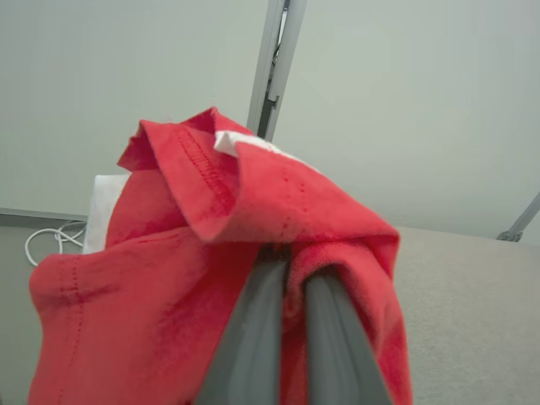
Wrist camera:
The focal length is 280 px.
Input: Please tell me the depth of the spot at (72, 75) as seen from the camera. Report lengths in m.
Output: 0.608 metres, roughly.
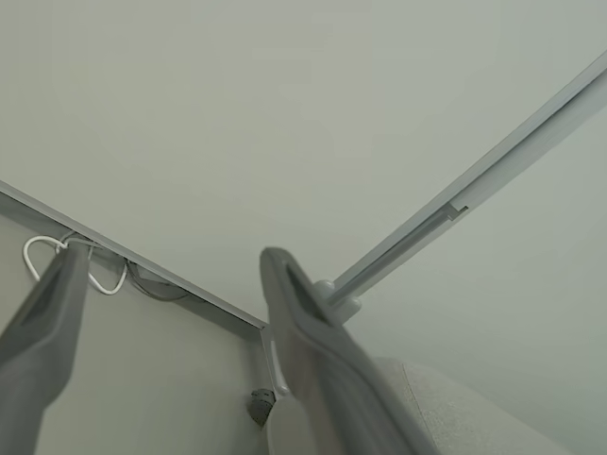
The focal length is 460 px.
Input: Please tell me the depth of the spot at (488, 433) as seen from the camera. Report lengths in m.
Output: 0.626 metres, roughly.
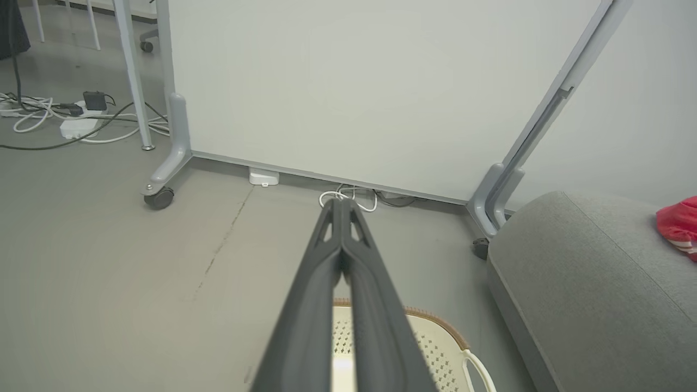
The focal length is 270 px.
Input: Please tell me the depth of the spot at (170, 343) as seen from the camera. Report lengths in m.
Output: 0.459 metres, roughly.
